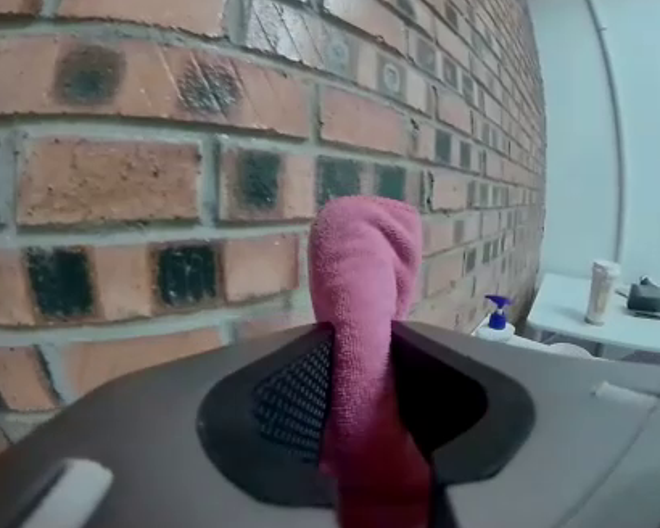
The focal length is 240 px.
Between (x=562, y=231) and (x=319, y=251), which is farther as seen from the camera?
(x=562, y=231)

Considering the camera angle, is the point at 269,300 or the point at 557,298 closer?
the point at 269,300

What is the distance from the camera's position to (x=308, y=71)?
151 millimetres

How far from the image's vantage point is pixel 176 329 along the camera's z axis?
153 millimetres

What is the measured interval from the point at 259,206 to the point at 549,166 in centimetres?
139.7

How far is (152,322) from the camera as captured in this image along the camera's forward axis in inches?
5.62

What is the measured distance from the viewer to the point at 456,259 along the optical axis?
14.41 inches

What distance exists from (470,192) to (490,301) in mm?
325

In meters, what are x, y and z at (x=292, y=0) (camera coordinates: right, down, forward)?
(-0.037, -0.202, 0.121)

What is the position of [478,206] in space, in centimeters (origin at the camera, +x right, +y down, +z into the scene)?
(27.1, -9.5, 38.5)

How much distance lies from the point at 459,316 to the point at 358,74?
16.94 inches

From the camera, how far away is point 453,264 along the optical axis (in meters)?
0.361

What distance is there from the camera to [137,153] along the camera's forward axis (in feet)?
0.366

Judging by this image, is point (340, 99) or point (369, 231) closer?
point (369, 231)

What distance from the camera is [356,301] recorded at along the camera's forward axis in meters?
0.097

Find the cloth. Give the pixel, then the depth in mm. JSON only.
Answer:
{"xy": [366, 334], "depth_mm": 95}

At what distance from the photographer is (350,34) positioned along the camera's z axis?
6.22 inches

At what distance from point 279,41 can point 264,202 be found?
12.3 cm
